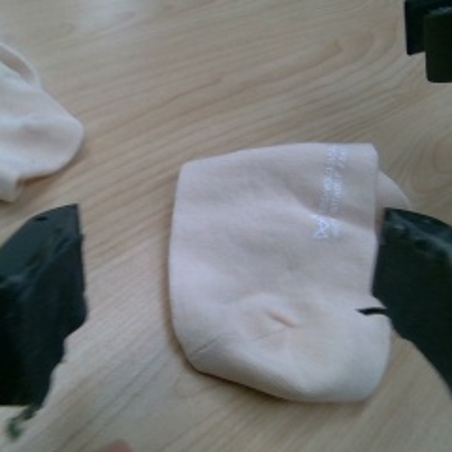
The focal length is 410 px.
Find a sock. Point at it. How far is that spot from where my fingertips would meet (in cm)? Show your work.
Where the fingertips would meet: at (223, 253), depth ≈ 11.4 cm
Sock: at (277, 208), depth ≈ 17.0 cm
Ahead = object depth - fingertip depth = 17.0 - 11.4 = 5.6 cm
Right of the fingertips ≈ 2.7 cm
Down from the fingertips ≈ -1.5 cm
Distance = √(ahead² + right² + down²) = √(5.6² + 2.7² + (-1.5)²) = 6.4 cm
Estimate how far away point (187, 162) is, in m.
0.203
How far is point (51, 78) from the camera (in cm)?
22.7
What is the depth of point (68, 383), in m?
0.128
